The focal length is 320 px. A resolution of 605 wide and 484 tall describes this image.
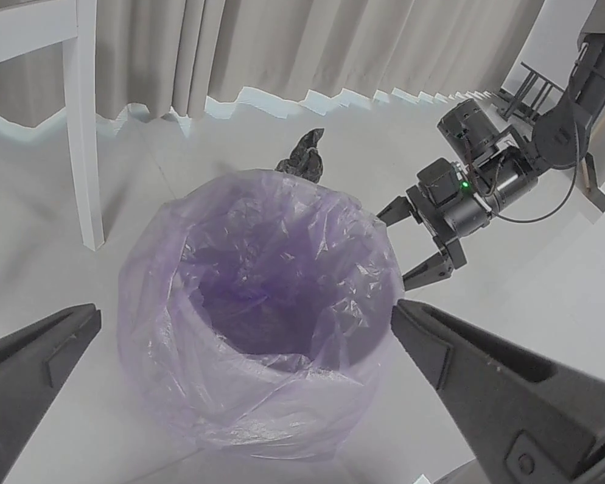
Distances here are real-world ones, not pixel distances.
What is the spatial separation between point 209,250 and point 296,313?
0.593 feet

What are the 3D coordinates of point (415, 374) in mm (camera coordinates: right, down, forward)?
(195, 230, 545)

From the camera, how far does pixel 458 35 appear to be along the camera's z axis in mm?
1369

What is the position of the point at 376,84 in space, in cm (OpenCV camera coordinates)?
(32.0, -60.7, 116.8)

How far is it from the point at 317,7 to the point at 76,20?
75.7 centimetres

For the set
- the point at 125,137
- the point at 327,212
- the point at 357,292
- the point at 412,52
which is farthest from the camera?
the point at 412,52

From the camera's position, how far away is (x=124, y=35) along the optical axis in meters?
0.497

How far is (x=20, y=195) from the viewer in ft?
1.428

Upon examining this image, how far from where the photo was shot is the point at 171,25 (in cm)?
51.9

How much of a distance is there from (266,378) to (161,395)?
8.6 cm

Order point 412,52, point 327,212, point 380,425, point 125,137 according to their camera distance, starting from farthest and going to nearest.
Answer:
point 412,52, point 125,137, point 380,425, point 327,212

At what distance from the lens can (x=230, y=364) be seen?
221 millimetres

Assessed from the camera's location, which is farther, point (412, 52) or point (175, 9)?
point (412, 52)

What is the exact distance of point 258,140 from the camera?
0.823 metres

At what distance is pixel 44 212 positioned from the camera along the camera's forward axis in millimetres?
444

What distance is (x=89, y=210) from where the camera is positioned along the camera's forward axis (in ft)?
1.253

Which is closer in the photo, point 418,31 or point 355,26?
point 355,26

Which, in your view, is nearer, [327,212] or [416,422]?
[327,212]

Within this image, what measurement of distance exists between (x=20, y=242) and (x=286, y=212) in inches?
17.22

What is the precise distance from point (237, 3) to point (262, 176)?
57.3 centimetres

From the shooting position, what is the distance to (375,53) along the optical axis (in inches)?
42.36

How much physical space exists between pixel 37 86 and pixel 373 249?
69.5cm

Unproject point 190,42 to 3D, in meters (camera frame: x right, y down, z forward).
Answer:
(-0.237, -0.434, 0.571)
